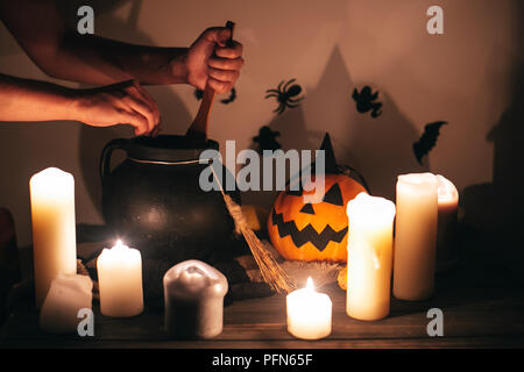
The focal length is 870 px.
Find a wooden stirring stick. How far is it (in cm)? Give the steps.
Position in the image: (204, 109)
Edges: (193, 144), (232, 22)
Apparent size = sqrt((232 - 193)^2 + (144 - 22)^2) = 128 px
True size ≈ 21.6 cm
Distance = focal length * true size / apparent size = 870 * 21.6 / 128 = 146.8 cm
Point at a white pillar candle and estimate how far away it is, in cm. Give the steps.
Position in the image: (52, 228)
Edges: (39, 307), (54, 167)
Apparent size = sqrt((54 - 39)^2 + (307 - 167)^2) = 141 px
True size ≈ 21.8 cm
Distance = focal length * true size / apparent size = 870 * 21.8 / 141 = 134.5 cm
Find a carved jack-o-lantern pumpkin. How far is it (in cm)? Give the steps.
Position in the image: (313, 220)
Edges: (282, 256), (353, 179)
Apparent size = sqrt((353 - 282)^2 + (256 - 179)^2) = 105 px
True size ≈ 18.0 cm
Distance = focal length * true size / apparent size = 870 * 18.0 / 105 = 149.1 cm
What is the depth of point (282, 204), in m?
1.544
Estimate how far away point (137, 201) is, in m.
1.380
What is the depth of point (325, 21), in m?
1.691
